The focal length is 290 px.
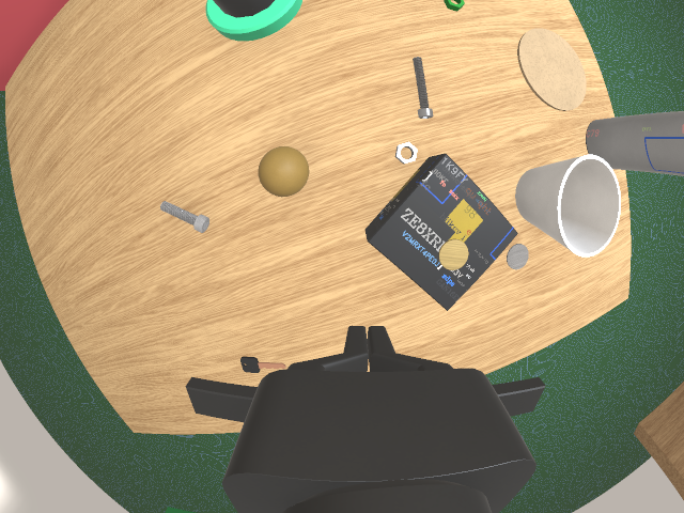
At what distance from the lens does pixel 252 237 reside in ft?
0.82

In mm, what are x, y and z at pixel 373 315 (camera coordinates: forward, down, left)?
(266, 56, -30)

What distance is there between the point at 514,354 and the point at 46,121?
26.91 inches

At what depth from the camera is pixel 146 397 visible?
1.059 feet

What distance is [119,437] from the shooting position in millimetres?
1399

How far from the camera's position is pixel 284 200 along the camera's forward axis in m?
0.24

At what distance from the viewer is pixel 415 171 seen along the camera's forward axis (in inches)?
8.97

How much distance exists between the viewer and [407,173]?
229 mm

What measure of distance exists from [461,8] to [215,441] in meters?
1.85

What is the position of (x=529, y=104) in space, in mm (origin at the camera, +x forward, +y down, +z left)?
(203, -143, -176)

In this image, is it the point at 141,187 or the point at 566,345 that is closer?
the point at 141,187

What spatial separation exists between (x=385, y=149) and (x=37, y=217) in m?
0.49

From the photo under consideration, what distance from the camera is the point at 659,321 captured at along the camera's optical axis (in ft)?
3.18

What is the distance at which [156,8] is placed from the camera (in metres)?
0.18

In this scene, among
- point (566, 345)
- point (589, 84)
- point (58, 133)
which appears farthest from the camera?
point (566, 345)

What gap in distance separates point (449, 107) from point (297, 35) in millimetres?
146
